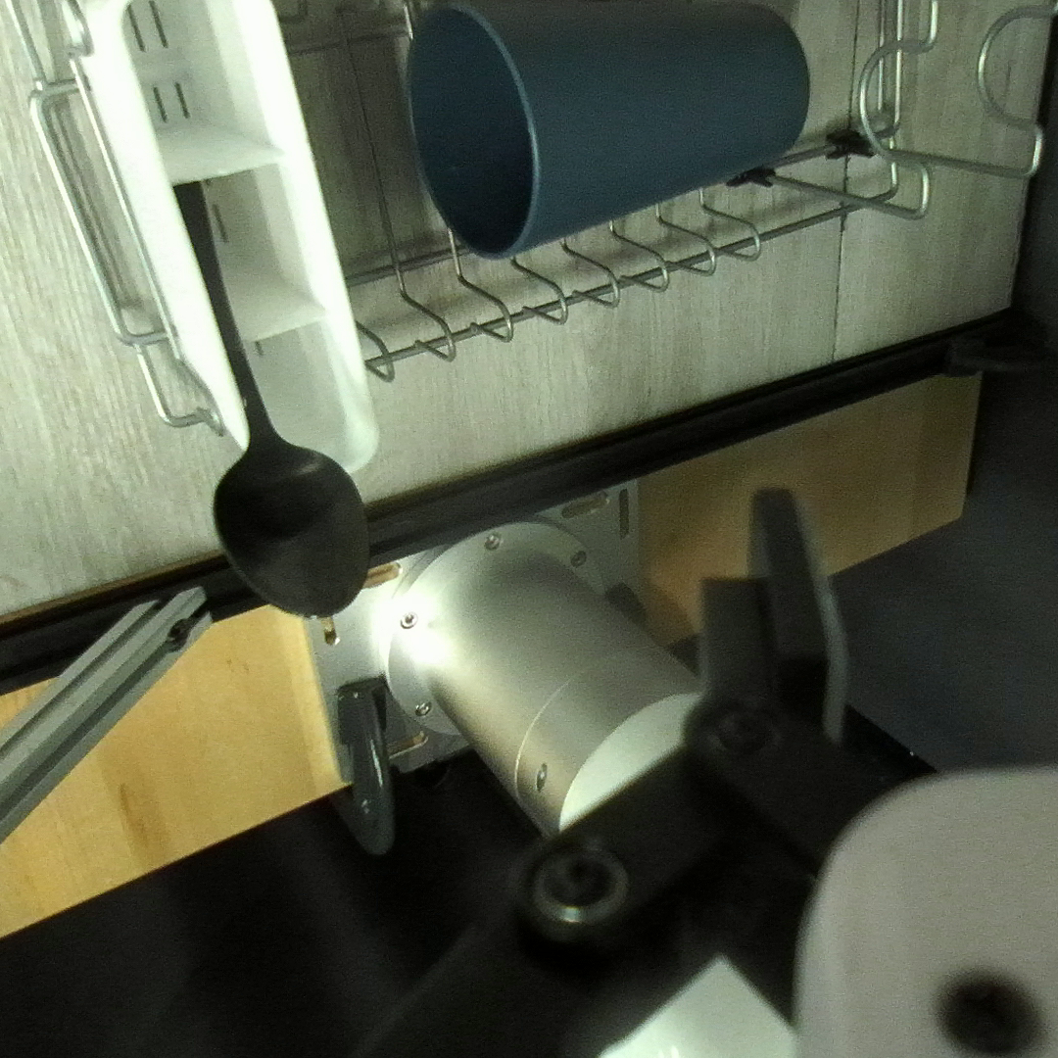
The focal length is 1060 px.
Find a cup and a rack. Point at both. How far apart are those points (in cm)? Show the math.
Cup: pixel (613, 111), depth ≈ 37.6 cm
Rack: pixel (629, 251), depth ≈ 51.4 cm
Offset in the image plane ≈ 1.4 cm
Depth offset = 51.4 - 37.6 = 13.8 cm
Total distance = sqrt(offset in the image plane^2 + depth offset^2) = sqrt(1.4^2 + 13.8^2) = 13.9 cm
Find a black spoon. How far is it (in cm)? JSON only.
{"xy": [287, 523], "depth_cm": 29.8}
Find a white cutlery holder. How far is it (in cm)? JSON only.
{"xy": [228, 219], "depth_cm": 35.4}
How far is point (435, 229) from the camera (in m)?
0.454
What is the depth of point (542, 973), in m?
0.093
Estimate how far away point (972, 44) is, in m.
0.590
